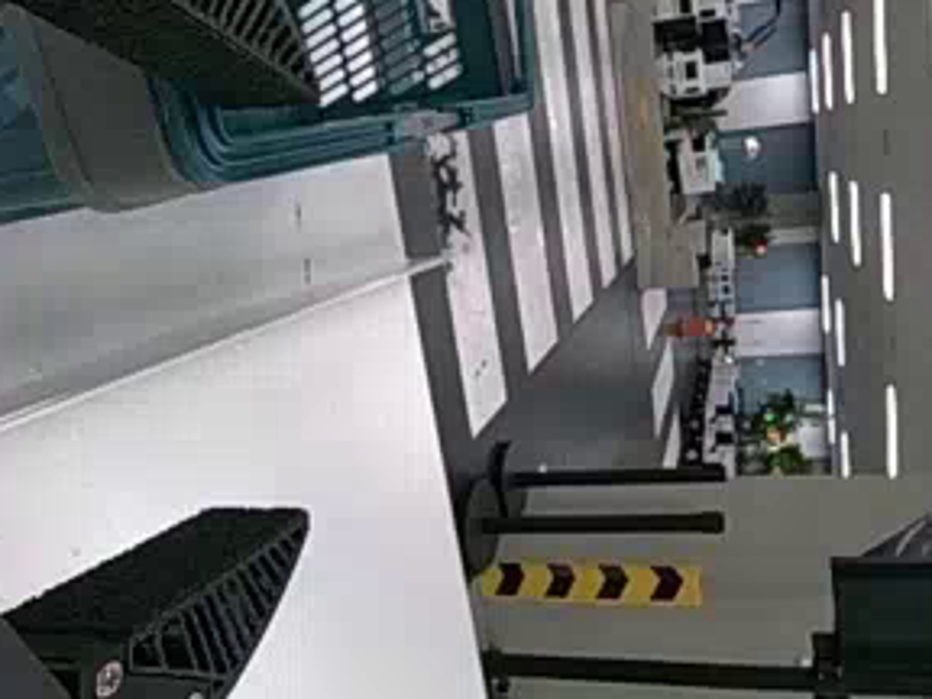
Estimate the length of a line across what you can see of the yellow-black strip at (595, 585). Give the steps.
Physical size ≈ 78.4 cm
Edge pixels: (480, 585), (700, 585)
Apparent size = 700 - 480 = 220 px
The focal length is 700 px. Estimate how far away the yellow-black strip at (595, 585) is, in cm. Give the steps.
Depth = focal length * physical size / apparent size = 700 * 78.4 / 220 = 249.5 cm
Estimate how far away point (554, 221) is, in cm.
388.4
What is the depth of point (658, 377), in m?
7.46
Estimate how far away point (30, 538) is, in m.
0.28
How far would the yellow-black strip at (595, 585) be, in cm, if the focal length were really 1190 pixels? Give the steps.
Depth = focal length * physical size / apparent size = 1190 * 78.4 / 220 = 424.1 cm
